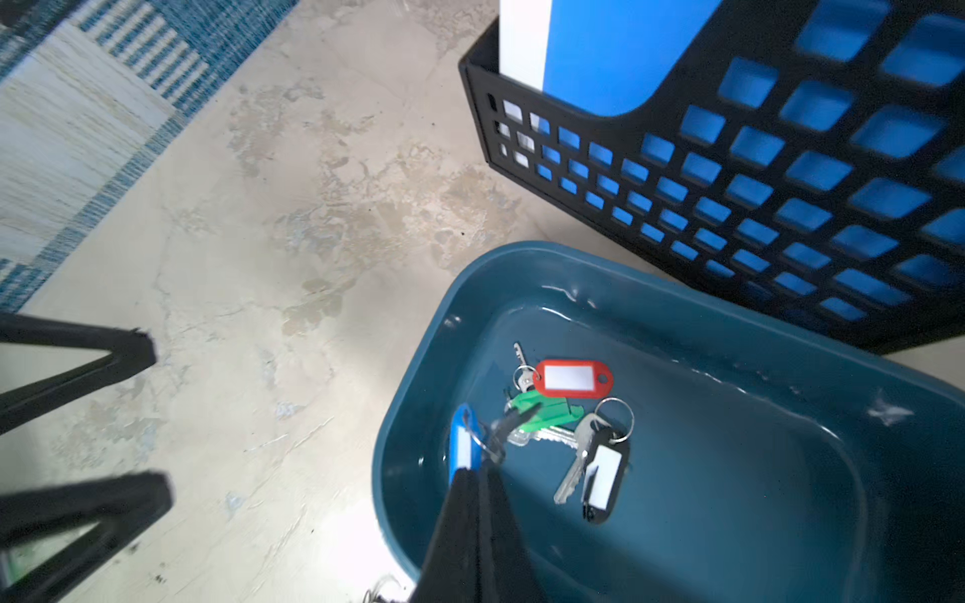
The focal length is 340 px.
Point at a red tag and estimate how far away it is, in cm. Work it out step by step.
Position in the image: (561, 378)
Edge pixels: (533, 377), (612, 380)
Apparent span = √((612 - 533)² + (380 - 377)²) = 79 px
True span ≈ 5.0 cm
Distance from the camera = focal length × true span / apparent span = 340 × 5.0 / 79 = 21.5 cm
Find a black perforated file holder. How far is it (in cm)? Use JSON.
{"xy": [799, 210], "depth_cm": 13.9}
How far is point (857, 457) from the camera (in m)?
0.177
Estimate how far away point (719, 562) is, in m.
0.178
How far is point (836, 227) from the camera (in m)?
0.132
